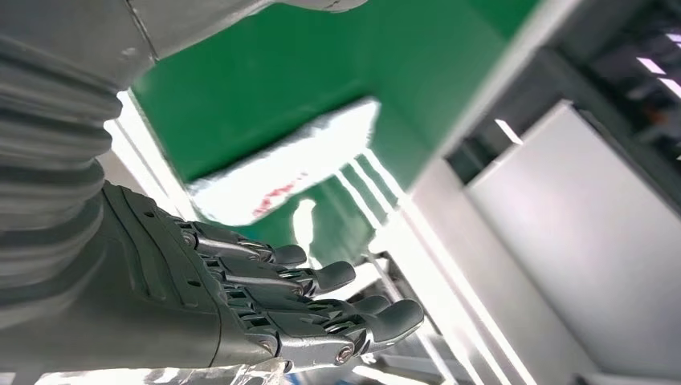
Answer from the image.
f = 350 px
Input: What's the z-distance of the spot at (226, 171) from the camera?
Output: 570 millimeters
